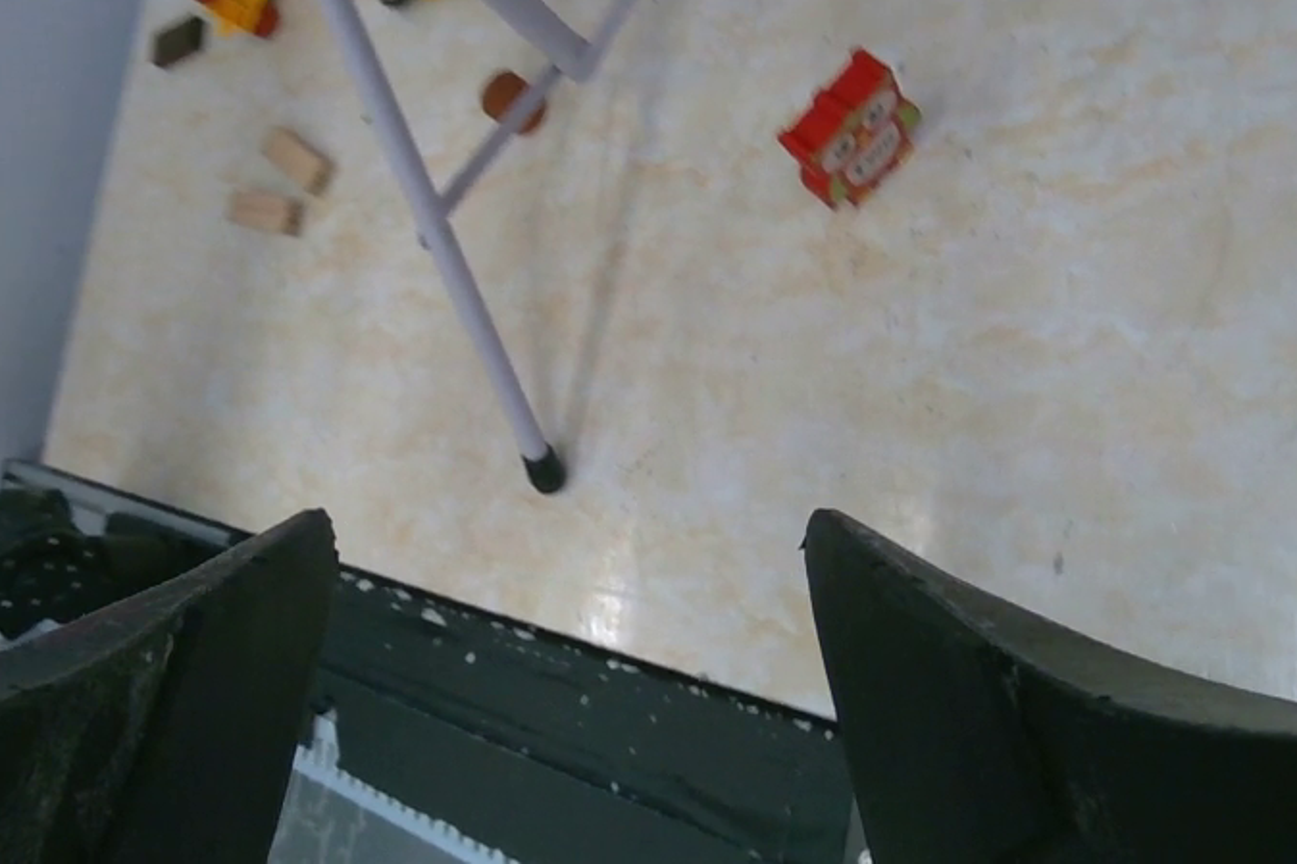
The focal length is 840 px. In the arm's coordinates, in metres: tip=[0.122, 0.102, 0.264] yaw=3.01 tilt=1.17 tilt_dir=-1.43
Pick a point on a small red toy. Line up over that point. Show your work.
Small red toy: at (847, 143)
Where the gripper would land: (890, 569)
Error right in the picture ≈ 0.008 m (measured in the arm's xy plane; from this camera angle, the point appears left of the landing spot)
Error up in the picture ≈ 0.174 m
Picture right, in the arm's axes = (cos(yaw), sin(yaw)) = (cos(3.01), sin(3.01)) = (-0.991, 0.131)
Picture up, in the arm's axes = (-sin(yaw), cos(yaw)) = (-0.131, -0.991)
Move = error right × picture right + error up × picture up = 0.008 × (-0.991, 0.131) + 0.174 × (-0.131, -0.991) = (-0.031, -0.171) m
New position = tip + move = (0.122, 0.102) + (-0.031, -0.171) = (0.091, -0.069) m
Length of the move = √((-0.031)² + (-0.171)²) = 0.174 m
Lined up to begin with (within 0.02 m)? 0.174 ≥ 0.02, so no
